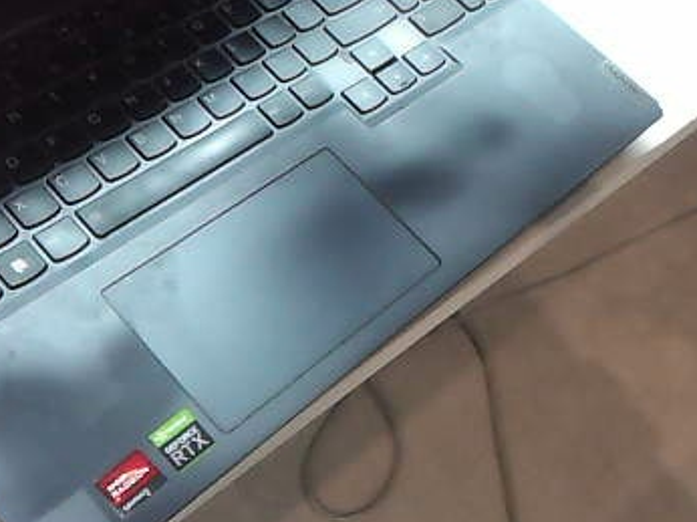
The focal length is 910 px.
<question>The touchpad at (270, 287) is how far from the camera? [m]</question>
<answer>0.371</answer>
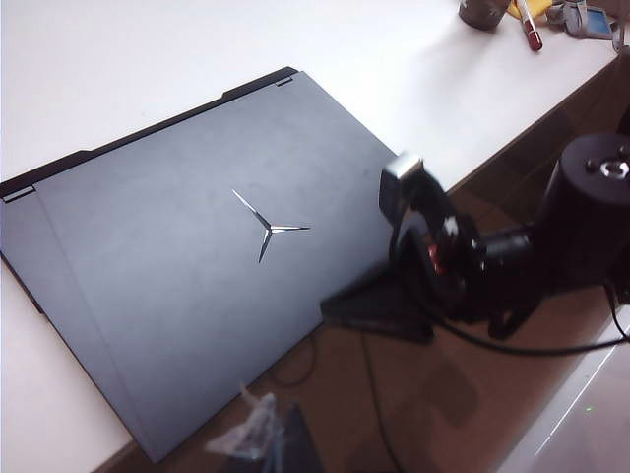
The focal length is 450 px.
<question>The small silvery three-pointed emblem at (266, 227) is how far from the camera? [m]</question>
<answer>0.410</answer>
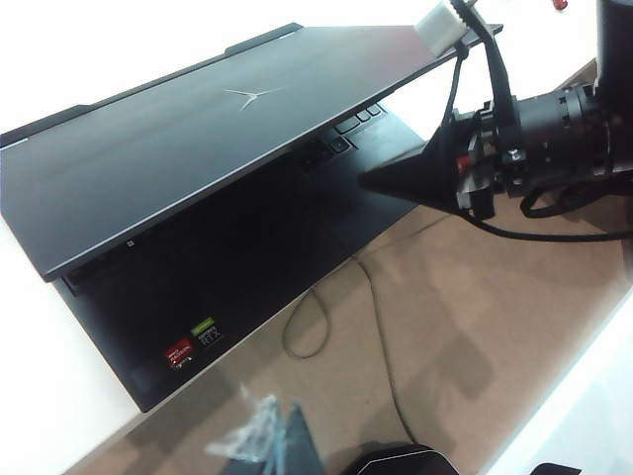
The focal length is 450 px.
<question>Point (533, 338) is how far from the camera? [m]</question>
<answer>1.315</answer>
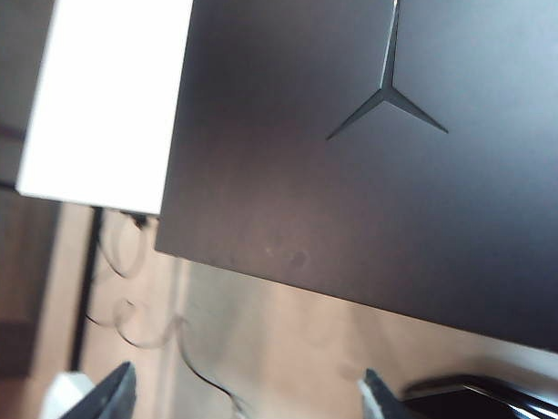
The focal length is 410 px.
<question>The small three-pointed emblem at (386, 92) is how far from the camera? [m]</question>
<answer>0.190</answer>
